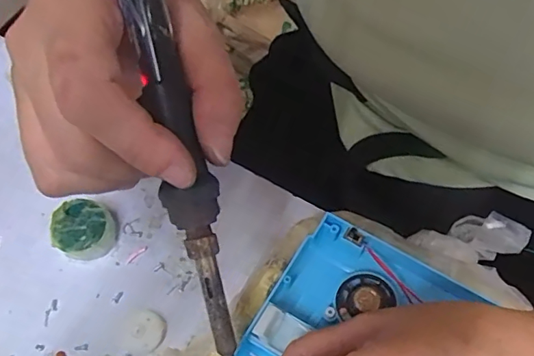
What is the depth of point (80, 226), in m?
0.269
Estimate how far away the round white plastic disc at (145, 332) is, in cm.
26.3
